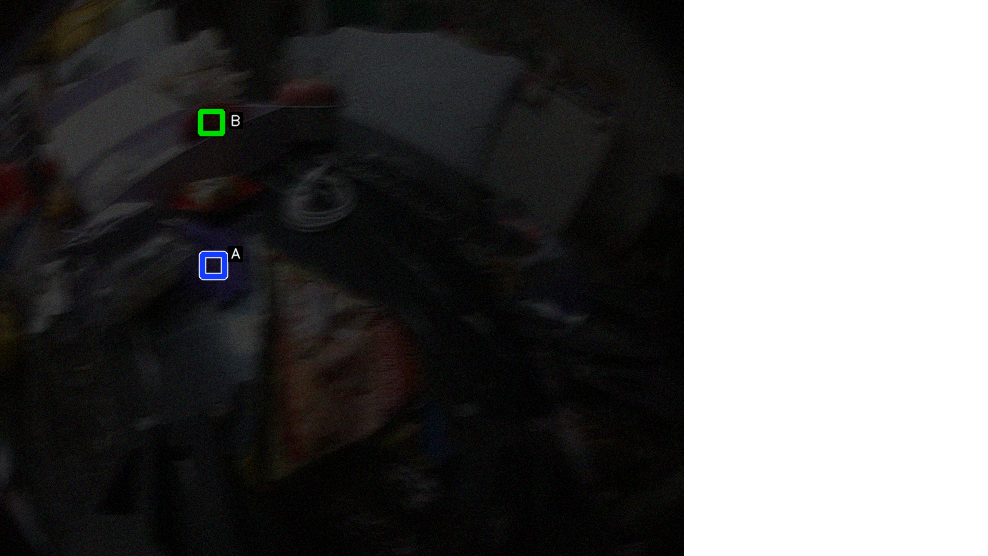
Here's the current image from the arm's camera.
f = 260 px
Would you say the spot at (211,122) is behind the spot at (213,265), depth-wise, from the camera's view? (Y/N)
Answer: Y
